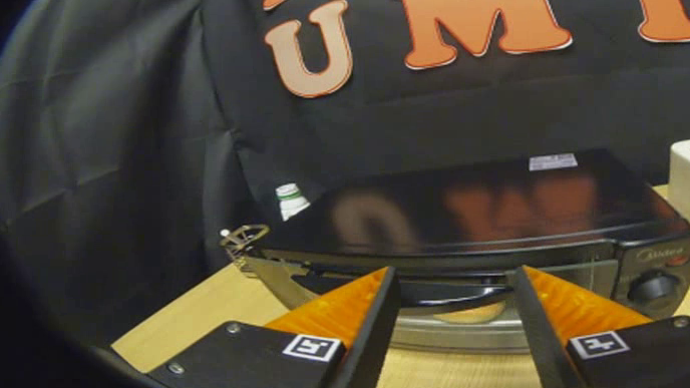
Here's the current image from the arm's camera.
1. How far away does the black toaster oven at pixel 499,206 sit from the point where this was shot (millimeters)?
240
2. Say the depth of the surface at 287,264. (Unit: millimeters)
280
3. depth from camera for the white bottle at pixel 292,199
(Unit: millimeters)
525
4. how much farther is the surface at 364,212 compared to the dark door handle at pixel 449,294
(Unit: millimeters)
131
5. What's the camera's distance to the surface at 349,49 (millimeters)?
740
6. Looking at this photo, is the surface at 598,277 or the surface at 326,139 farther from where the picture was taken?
surface at 326,139
